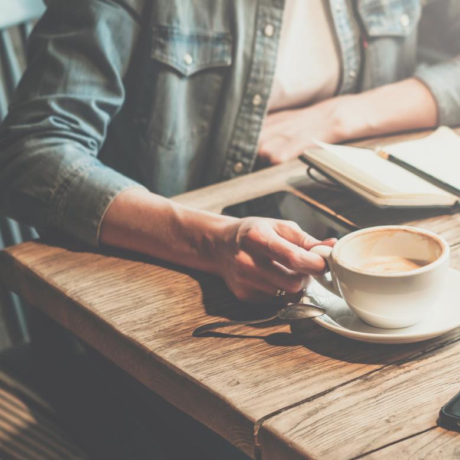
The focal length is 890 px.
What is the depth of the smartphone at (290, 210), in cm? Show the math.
Edges: (221, 211), (359, 229)
Real span across the view ≈ 16.1 cm
Span in the image = √((359 - 221)² + (229 - 211)²) = 139 px
Distance from the camera = focal length · real span / span in the image = 890 · 16.1 / 139 = 103.1 cm
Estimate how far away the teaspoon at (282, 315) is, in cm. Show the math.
Edges: (193, 330), (325, 310)
Real span across the view ≈ 11.9 cm
Span in the image = √((325 - 193)² + (330 - 310)²) = 134 px
Distance from the camera = focal length · real span / span in the image = 890 · 11.9 / 134 = 79.0 cm
